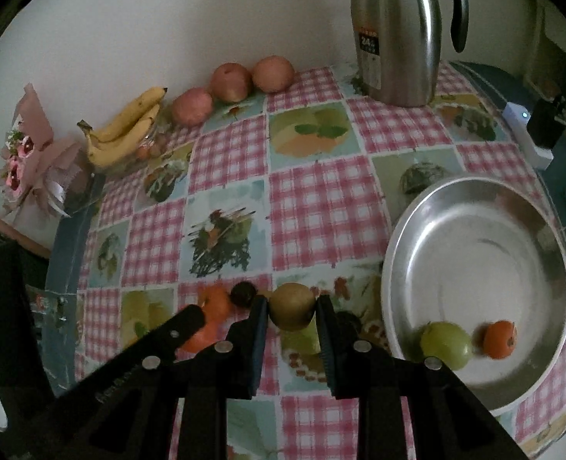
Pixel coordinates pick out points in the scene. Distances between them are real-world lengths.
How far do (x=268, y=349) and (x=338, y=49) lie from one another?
48.6 centimetres

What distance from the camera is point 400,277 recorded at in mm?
186

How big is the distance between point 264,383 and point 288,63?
17.86 inches

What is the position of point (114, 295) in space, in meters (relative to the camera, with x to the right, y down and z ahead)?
(-0.262, 0.098, 0.290)

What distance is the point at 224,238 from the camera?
0.885 ft

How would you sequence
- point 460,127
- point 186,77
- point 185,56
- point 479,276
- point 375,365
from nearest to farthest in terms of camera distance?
point 375,365 → point 479,276 → point 460,127 → point 185,56 → point 186,77

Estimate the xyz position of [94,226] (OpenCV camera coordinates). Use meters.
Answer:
(-0.392, -0.013, 0.381)

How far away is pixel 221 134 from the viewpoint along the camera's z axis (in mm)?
351

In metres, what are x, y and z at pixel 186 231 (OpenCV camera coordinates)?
(-0.126, 0.002, 0.292)

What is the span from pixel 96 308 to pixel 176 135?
0.352 metres

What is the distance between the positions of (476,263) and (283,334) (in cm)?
20.6

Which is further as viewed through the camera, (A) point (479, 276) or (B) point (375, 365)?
(A) point (479, 276)

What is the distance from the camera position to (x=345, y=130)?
285 millimetres

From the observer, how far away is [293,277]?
22.8 centimetres

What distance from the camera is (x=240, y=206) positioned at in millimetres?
282

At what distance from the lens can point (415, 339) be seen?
0.547 ft

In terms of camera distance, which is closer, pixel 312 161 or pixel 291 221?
pixel 291 221

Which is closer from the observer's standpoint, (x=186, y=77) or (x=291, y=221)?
(x=291, y=221)

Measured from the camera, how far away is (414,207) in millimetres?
187

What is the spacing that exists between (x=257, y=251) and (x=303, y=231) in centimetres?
5.3

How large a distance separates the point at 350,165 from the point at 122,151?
0.396 m

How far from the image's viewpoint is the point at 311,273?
0.224 m

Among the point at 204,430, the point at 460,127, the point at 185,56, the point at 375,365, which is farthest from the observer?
the point at 185,56
